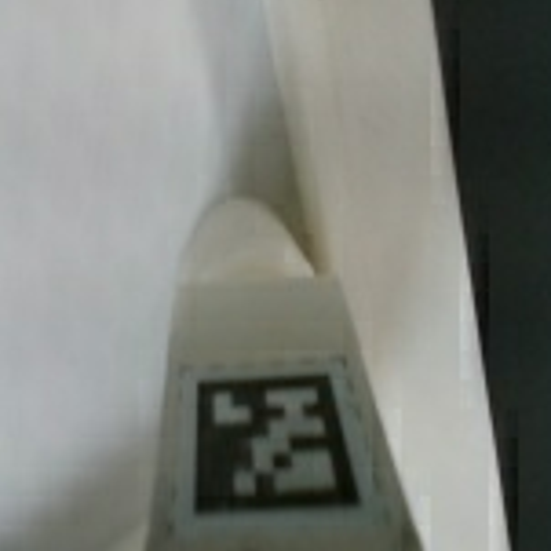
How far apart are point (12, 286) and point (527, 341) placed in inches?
5.20

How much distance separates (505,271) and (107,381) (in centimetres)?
10.4

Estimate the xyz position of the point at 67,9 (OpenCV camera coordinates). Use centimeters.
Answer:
(-4.6, -3.3, 12.6)

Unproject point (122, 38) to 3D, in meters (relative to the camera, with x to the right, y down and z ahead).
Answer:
(-0.035, -0.030, 0.129)

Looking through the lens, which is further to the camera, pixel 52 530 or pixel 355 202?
pixel 52 530

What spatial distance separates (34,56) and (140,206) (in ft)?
0.096

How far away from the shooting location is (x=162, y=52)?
0.131 meters

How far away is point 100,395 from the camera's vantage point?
138 mm

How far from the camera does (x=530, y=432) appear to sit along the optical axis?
16.4 centimetres

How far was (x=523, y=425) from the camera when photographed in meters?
0.164

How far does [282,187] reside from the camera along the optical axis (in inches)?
5.52

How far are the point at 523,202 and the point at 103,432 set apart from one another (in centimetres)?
11.2

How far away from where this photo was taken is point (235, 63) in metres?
0.134

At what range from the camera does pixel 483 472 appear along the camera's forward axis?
13.2 cm

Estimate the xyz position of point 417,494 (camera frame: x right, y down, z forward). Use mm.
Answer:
(31, 27, 130)

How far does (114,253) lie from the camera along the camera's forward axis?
0.442 ft

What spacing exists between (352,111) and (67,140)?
64 mm

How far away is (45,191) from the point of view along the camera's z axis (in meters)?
0.129

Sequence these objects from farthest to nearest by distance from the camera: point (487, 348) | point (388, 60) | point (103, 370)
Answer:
point (487, 348), point (103, 370), point (388, 60)

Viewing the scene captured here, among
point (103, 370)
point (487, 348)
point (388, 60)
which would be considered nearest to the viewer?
point (388, 60)

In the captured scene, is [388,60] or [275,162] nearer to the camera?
[388,60]

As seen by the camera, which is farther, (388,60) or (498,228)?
(498,228)
